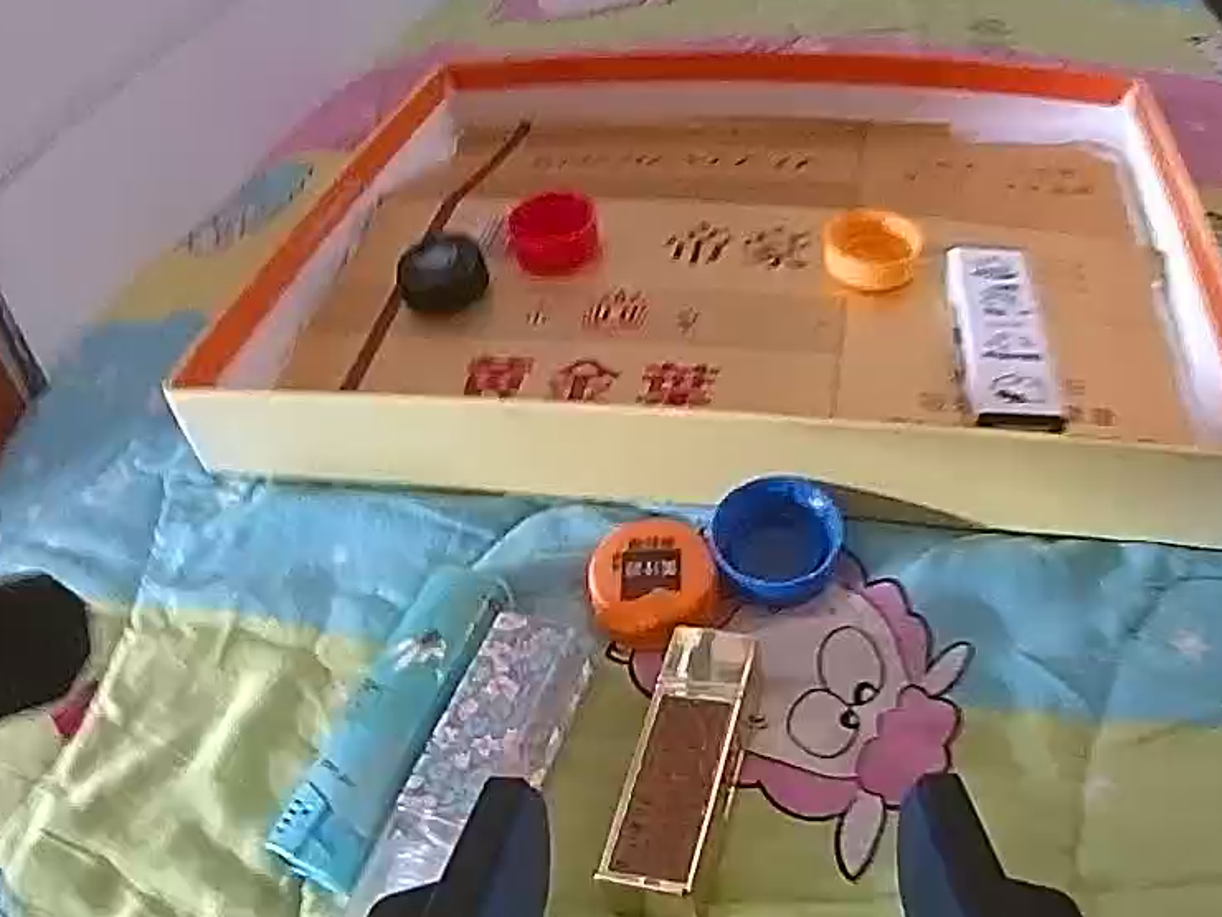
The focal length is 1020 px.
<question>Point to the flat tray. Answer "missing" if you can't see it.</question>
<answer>(710, 451)</answer>
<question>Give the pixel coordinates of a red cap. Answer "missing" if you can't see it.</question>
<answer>(554, 233)</answer>
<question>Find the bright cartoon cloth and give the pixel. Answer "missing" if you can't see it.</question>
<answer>(1156, 792)</answer>
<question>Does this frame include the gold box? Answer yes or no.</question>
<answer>yes</answer>
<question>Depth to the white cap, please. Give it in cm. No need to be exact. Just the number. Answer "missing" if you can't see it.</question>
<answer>missing</answer>
